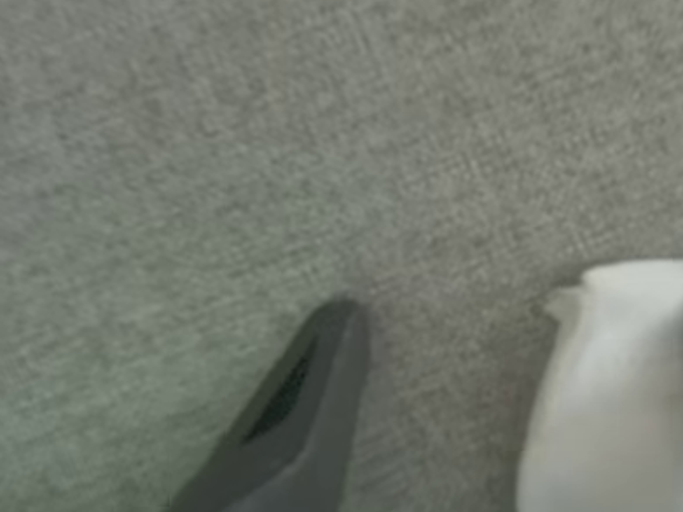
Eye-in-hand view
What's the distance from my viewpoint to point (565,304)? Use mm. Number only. 93
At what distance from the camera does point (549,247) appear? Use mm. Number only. 93
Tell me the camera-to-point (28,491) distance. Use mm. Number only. 99
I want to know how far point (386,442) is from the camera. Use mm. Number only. 95
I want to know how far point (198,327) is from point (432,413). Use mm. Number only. 27
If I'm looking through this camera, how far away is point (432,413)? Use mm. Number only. 95
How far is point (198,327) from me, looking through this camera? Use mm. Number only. 98
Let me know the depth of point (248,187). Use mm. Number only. 97
